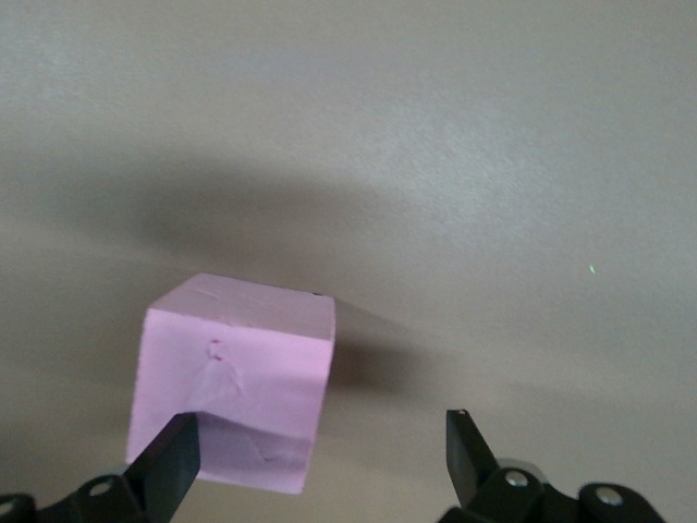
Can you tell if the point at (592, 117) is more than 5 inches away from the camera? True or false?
true

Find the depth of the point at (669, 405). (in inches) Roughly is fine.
Around 8 inches.

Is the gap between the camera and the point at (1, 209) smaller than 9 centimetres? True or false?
false

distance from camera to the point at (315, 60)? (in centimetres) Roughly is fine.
17 centimetres from the camera.

